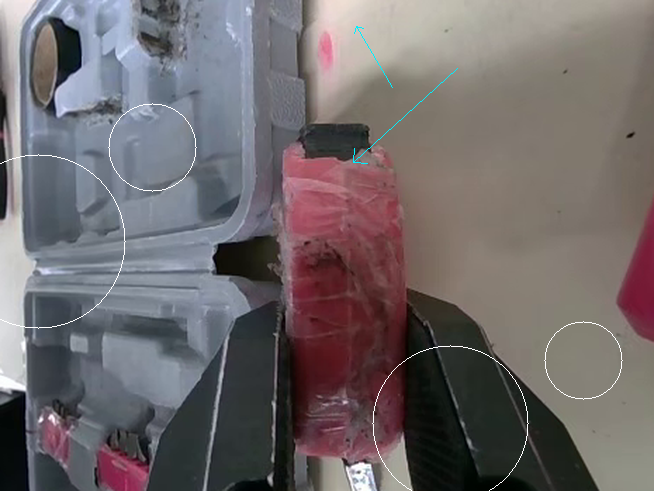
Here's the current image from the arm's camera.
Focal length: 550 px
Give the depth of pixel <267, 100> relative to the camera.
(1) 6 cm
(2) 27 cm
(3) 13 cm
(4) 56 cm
3
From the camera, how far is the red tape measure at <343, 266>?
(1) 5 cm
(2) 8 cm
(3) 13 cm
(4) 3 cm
2
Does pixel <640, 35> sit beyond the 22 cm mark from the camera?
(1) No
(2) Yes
1
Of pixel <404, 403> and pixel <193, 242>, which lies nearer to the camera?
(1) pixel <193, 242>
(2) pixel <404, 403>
2
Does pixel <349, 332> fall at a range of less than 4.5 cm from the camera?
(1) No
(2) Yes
1
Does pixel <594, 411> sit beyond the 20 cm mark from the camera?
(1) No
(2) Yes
1
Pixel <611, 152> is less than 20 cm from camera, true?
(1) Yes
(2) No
1
